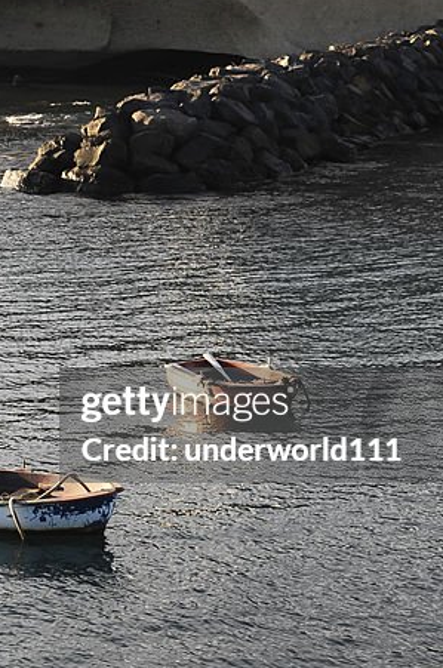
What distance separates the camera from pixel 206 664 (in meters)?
23.0

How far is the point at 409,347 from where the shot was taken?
119ft

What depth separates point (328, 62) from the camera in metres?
66.1

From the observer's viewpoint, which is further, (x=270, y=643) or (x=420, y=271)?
(x=420, y=271)

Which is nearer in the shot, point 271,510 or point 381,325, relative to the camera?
point 271,510

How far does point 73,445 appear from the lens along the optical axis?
3065cm

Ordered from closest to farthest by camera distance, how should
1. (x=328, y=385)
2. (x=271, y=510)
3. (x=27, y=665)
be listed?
1. (x=27, y=665)
2. (x=271, y=510)
3. (x=328, y=385)

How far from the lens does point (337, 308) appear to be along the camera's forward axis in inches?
1559

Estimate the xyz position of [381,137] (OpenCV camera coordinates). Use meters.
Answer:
(5.90, -7.25, 63.89)

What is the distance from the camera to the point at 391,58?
225ft

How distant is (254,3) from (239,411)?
46.2 m

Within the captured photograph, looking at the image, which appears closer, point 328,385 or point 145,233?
point 328,385

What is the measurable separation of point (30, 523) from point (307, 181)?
3054 cm

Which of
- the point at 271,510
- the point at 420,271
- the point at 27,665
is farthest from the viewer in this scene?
the point at 420,271

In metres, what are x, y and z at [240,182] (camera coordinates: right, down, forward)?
(0.62, -4.81, 55.37)

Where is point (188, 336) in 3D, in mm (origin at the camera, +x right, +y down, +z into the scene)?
(-701, 59, 37509)

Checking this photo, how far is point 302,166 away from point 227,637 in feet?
117

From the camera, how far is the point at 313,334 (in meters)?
37.5

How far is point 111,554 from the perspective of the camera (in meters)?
26.4

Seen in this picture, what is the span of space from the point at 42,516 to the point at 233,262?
60.5 ft

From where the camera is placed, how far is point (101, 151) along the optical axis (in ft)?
178

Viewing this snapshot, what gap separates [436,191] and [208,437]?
2417 cm

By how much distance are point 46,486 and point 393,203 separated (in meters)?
26.2
